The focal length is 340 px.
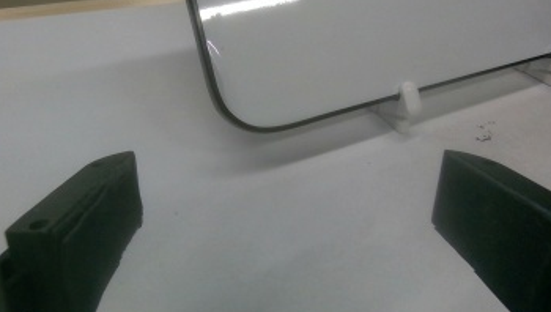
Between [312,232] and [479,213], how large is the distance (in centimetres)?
11.1

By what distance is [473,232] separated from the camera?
3.33 inches

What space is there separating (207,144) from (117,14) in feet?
0.734

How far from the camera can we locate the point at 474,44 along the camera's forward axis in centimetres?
25.5

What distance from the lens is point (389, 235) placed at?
189 millimetres

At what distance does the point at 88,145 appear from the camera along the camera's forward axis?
0.216m

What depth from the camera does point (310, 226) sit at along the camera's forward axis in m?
0.189

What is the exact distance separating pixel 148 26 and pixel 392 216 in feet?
0.952

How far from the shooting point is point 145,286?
158 millimetres

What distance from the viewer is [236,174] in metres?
0.211

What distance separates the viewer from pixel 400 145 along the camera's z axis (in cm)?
23.9

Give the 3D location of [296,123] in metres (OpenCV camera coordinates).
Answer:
(0.012, -0.019, 0.202)

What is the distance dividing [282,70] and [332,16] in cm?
4.8

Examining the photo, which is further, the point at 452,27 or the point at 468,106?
the point at 468,106

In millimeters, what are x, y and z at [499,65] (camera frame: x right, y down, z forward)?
(170, -69, 268)

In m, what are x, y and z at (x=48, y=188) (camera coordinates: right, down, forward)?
(-0.133, 0.019, 0.190)

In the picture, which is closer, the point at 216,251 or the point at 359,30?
the point at 216,251

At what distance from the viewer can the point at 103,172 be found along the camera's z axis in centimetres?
7.8

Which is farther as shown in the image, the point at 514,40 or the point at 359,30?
the point at 514,40

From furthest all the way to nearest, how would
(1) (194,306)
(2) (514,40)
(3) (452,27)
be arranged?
1. (2) (514,40)
2. (3) (452,27)
3. (1) (194,306)

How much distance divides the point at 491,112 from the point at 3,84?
38.3 centimetres

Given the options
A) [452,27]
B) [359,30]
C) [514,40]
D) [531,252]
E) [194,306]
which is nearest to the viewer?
[531,252]

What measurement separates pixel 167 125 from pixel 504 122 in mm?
250
